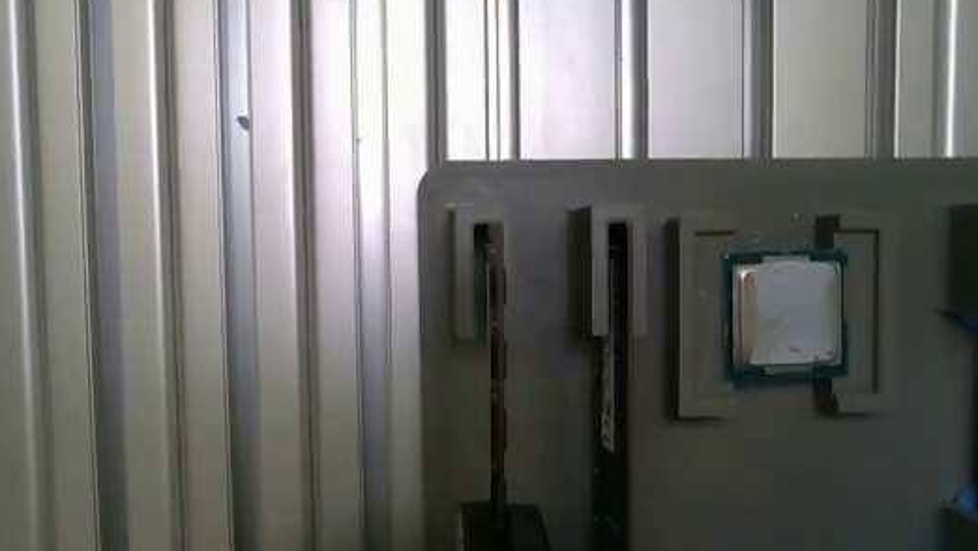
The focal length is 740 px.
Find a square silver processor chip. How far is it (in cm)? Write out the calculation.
Position in the image: (787, 315)
Edge pixels: (788, 255), (788, 370)
Size in pixels = 370 - 255 = 115 px
Physical size ~ 3.3 cm
Depth = focal length * physical size / size in pixels = 740 * 3.3 / 115 = 21.2 cm
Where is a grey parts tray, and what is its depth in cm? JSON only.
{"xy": [791, 493], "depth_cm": 22.5}
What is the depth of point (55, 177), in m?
0.21
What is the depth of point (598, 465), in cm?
22.0
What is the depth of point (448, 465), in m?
0.22
